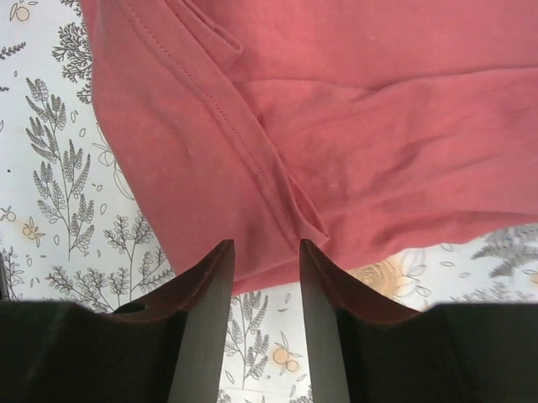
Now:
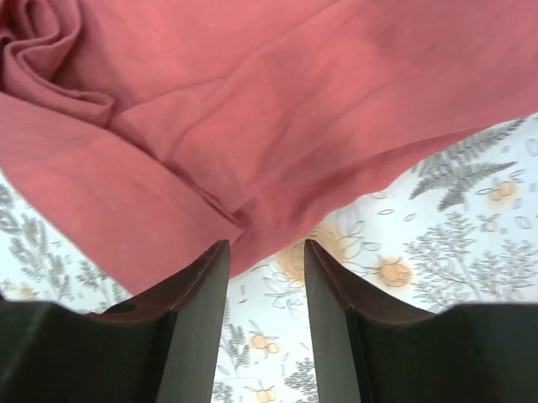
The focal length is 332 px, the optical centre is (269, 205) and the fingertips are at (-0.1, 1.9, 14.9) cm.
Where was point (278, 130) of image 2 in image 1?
[401, 158]
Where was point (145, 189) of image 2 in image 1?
[244, 166]
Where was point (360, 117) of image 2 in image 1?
[475, 174]
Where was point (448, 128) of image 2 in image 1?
[537, 211]
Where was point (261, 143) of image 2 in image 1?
[381, 163]
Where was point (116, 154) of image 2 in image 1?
[233, 118]
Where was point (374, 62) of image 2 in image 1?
[497, 132]
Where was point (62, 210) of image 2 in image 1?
[142, 156]
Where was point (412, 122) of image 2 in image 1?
[512, 195]
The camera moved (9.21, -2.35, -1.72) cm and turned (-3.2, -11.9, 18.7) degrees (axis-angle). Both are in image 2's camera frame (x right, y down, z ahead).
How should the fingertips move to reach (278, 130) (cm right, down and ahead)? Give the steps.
Same point in image 1: (401, 158)
Lens distortion: small
Corrected for the turn = (401, 158) rotated by (3.2, 11.9, -18.7) degrees = (461, 76)
Disparity in x = 461 − 278 = 183 px
Pixels from centre = 461 − 269 = 192 px
Depth = (focal length × move right − pixels from centre × move ahead) / disparity = (332 × 9.21 − 192 × (-1.72)) / 183 = (3057.72 − (-330.24)) / 183 = 3387.96 / 183 = 18.5 cm
Right of the camera = (x − centre x) × depth / focal length = (278 − 269) × 18.5 / 332 = 0.5 cm
Down from the camera = (y − centre y) × depth / focal length = (130 − 205) × 18.5 / 332 = -4.2 cm
Offset = (right, down, depth) − fingertips = (0.5, -4.2, 18.5) − (-0.1, 1.9, 14.9) = (0.6, -6.1, 3.6) cm
Would closing now pinch that exact spot? no
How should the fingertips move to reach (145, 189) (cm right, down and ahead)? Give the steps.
Same point in image 1: (244, 166)
Lens distortion: small
Corrected for the turn = (244, 166) rotated by (3.2, 11.9, -18.7) degrees = (298, 146)
Disparity in x = 298 − 145 = 153 px
Pixels from centre = 298 − 269 = 29 px
Depth = (focal length × move right − pixels from centre × move ahead) / disparity = (332 × 9.21 − 29 × (-1.72)) / 153 = (3057.72 − (-49.88)) / 153 = 3107.6 / 153 = 20.3 cm
Right of the camera = (x − centre x) × depth / focal length = (145 − 269) × 20.3 / 332 = -7.6 cm
Down from the camera = (y − centre y) × depth / focal length = (189 − 205) × 20.3 / 332 = -1.0 cm
Offset = (right, down, depth) − fingertips = (-7.6, -1.0, 20.3) − (-0.1, 1.9, 14.9) = (-7.5, -2.9, 5.4) cm
Would closing now pinch that exact spot? no
